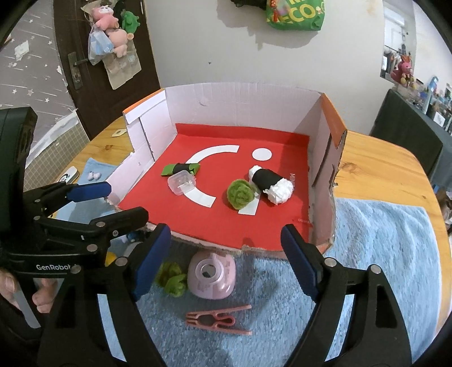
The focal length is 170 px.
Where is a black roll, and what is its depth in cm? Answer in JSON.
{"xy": [264, 177], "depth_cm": 21.5}
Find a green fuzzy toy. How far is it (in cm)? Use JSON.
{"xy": [240, 192], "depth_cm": 19.5}
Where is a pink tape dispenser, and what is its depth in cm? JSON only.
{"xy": [211, 277], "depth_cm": 13.9}
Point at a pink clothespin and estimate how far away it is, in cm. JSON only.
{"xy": [217, 320], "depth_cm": 12.0}
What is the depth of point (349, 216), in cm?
17.8
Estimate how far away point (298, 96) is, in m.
0.22
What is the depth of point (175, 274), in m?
0.14
